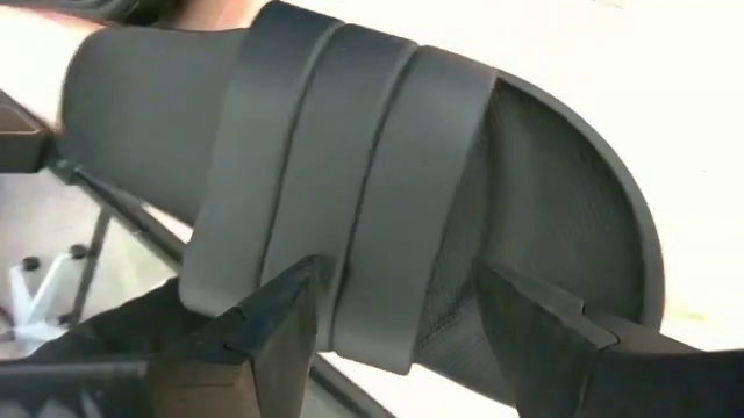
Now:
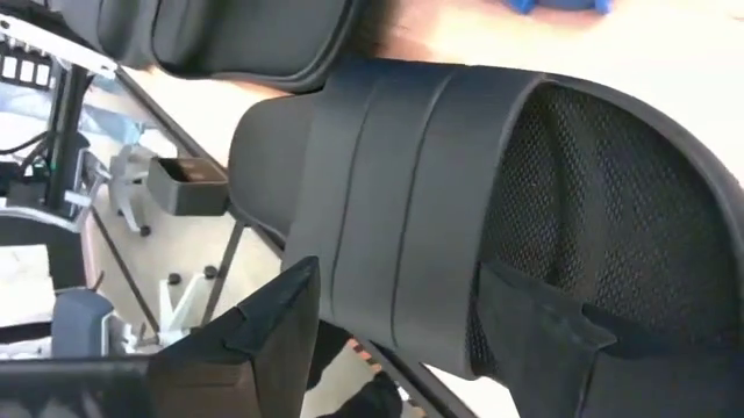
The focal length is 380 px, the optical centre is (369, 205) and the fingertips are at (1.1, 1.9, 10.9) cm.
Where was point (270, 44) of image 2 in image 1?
out of view
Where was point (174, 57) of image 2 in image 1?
out of view
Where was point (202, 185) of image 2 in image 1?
[7, 135]
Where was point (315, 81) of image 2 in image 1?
[114, 10]
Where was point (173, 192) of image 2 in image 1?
out of view
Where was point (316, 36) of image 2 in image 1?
out of view
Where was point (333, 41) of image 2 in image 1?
out of view
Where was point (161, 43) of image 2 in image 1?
out of view
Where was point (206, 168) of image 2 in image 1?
[8, 116]
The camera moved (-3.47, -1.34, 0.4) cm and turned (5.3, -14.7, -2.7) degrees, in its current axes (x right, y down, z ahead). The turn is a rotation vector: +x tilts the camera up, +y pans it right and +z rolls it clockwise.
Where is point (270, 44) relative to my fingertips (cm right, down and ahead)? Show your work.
Match in image 1: out of view, so can't triangulate
Depth by eye ≈ 22.6 cm
Right of the camera = (x - centre x) · depth / focal length = (270 - 369) · 22.6 / 380 = -5.9 cm
Down from the camera = (y - centre y) · depth / focal length = (44 - 205) · 22.6 / 380 = -9.6 cm
From the fingertips = (right, down, depth) - fingertips = (-5.9, -9.6, 22.6) - (1.1, 1.9, 10.9) = (-7.0, -11.5, 11.7) cm
Between the fingers? no
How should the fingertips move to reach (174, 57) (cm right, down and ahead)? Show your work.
Match in image 1: out of view, so can't triangulate
Depth by eye ≈ 27.0 cm
Right of the camera ≈ -14.0 cm
Down from the camera ≈ -10.7 cm
From the fingertips = (right, down, depth) - fingertips = (-14.0, -10.7, 27.0) - (1.1, 1.9, 10.9) = (-15.1, -12.6, 16.1) cm
Between the fingers? no
